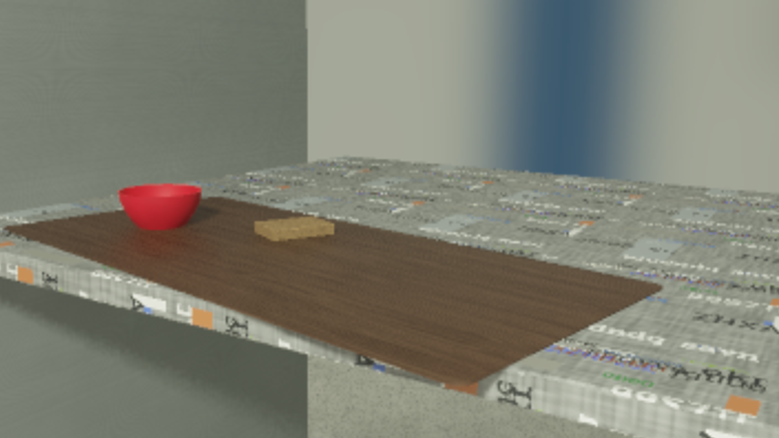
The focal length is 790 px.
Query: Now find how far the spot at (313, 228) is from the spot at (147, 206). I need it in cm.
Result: Around 19.8 centimeters.
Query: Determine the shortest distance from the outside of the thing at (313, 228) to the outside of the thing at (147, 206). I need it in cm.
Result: Around 8.1 centimeters.
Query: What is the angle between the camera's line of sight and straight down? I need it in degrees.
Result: Around 79 degrees.
